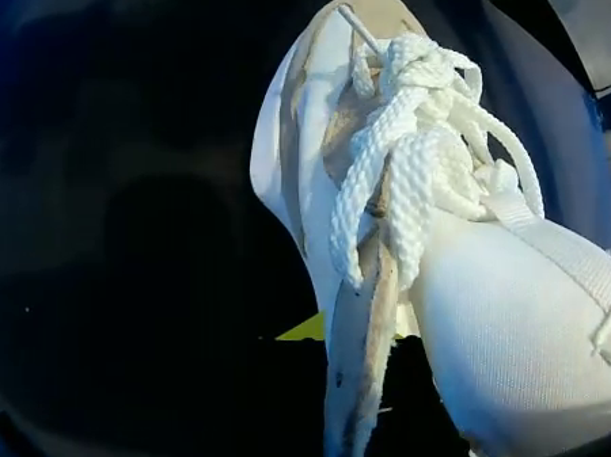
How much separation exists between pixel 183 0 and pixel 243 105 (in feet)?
0.331

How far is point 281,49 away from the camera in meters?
0.159

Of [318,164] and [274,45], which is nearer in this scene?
[318,164]

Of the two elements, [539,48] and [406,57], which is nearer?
[406,57]

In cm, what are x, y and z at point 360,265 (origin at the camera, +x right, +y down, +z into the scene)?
(1.3, 0.9, 6.6)

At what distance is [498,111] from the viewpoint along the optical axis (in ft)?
0.731

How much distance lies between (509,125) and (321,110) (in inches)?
9.96

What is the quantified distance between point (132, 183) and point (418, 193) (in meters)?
0.138

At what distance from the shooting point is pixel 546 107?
26.8cm

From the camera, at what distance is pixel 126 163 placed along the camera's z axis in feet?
0.428

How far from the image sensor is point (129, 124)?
0.131 m

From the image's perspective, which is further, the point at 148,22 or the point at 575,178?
the point at 575,178

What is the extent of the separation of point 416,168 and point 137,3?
216 mm

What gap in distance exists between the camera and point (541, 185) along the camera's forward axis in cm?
23.9

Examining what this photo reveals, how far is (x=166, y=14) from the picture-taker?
5.36 inches

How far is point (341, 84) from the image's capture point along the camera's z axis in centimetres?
9.1

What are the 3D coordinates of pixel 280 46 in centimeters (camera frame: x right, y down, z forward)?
(-2.0, -11.7, 15.9)
